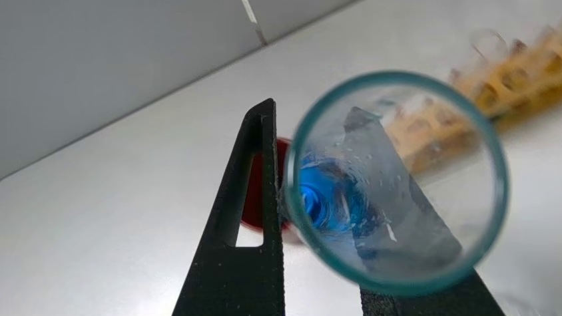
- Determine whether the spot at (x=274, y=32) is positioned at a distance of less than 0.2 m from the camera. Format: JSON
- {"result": false}
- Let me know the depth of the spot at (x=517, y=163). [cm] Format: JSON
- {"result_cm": 40.7}
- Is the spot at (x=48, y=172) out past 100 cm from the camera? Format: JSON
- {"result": false}
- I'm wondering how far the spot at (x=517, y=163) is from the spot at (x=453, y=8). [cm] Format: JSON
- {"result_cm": 18.6}
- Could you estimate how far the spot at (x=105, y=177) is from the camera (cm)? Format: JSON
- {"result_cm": 49.8}
